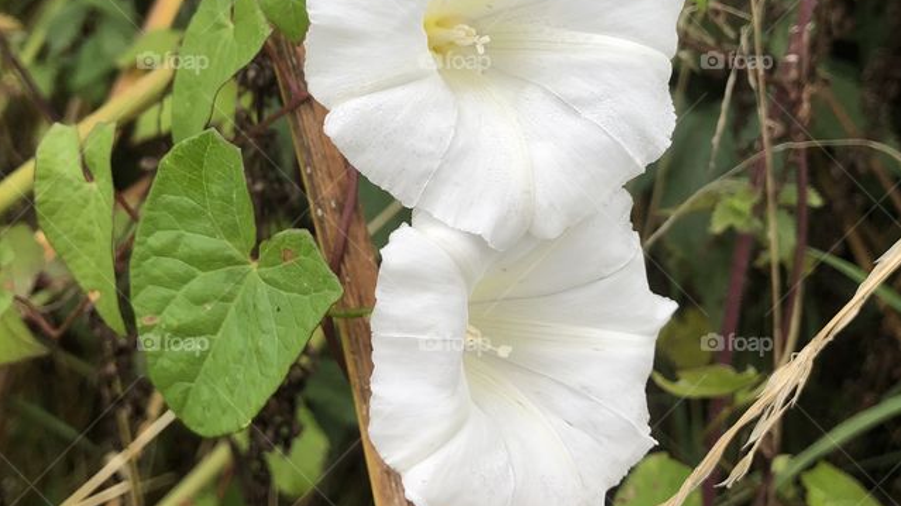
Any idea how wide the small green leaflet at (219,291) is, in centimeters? 3 cm
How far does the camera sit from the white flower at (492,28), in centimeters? 30 cm
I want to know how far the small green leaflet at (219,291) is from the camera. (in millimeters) 287 mm
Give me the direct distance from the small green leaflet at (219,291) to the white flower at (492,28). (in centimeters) 6 cm
